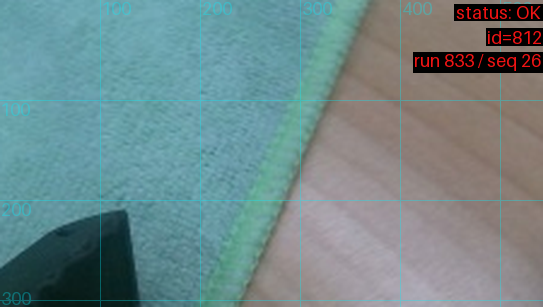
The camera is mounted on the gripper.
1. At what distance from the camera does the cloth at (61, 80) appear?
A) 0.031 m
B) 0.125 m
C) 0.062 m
B
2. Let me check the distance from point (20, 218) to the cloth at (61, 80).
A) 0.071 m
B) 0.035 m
B
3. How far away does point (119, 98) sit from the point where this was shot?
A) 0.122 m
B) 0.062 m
A
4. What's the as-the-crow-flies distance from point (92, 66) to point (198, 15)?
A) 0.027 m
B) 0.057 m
A
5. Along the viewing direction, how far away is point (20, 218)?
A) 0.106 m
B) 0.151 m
A
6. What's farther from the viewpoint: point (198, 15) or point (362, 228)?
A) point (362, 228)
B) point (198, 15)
B
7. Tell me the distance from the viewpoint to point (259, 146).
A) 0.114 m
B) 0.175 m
A
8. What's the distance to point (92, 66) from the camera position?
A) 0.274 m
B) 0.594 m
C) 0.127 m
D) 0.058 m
C
